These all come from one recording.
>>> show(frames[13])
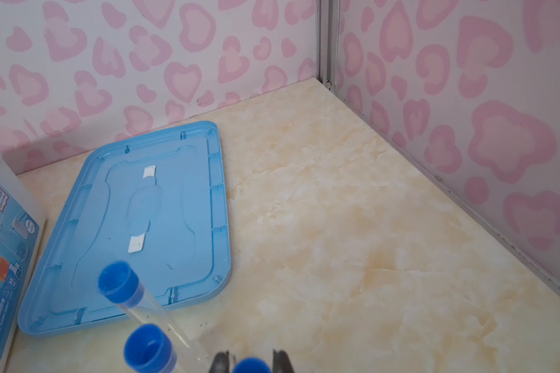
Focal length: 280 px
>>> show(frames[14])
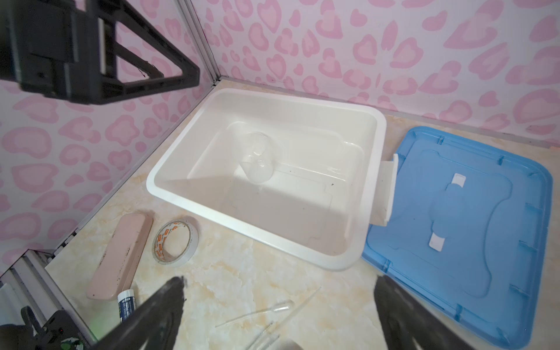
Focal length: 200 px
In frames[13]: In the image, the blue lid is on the left.
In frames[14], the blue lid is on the right.
